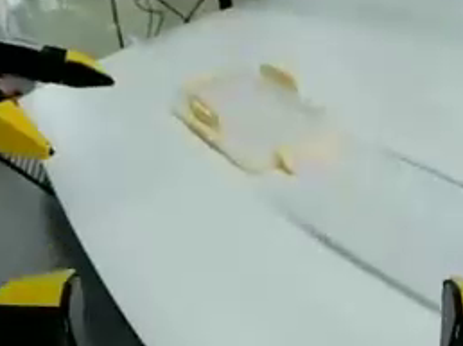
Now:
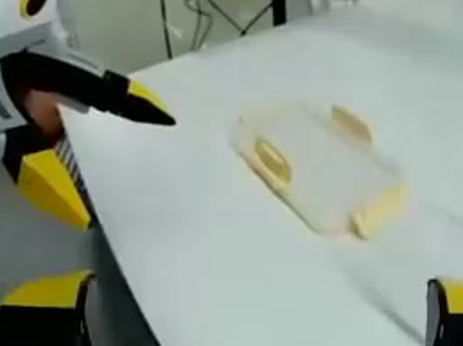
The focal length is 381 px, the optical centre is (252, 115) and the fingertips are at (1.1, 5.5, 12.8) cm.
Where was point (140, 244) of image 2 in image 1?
[95, 214]
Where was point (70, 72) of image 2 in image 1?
[14, 51]
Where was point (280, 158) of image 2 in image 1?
[210, 112]
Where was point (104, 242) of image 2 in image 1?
[60, 211]
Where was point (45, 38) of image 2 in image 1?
out of view
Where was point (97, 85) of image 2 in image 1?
[38, 59]
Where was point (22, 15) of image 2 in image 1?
out of view
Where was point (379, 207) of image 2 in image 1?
[306, 146]
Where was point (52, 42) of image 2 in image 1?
out of view
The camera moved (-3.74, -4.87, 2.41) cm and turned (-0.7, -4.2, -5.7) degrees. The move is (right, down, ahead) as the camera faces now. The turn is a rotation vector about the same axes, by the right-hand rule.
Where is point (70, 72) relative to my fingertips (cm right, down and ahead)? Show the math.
Same point in image 1: (14, 51)
Lens distortion: too large to triangulate
Depth by eye ≈ 25.8 cm
Right of the camera ≈ -13.4 cm
Down from the camera ≈ -3.2 cm
Offset = (right, down, depth) − fingertips = (-13.4, -3.2, 25.8) − (1.1, 5.5, 12.8) = (-14.5, -8.7, 13.0) cm
Between the fingers? no
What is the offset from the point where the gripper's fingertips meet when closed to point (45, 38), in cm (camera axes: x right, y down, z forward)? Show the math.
Same point in image 1: out of view, so can't triangulate
Depth by eye ≈ 25.1 cm
Right of the camera ≈ -15.5 cm
Down from the camera ≈ -5.8 cm
Offset = (right, down, depth) − fingertips = (-15.5, -5.8, 25.1) − (1.1, 5.5, 12.8) = (-16.6, -11.3, 12.3) cm
Between the fingers? no
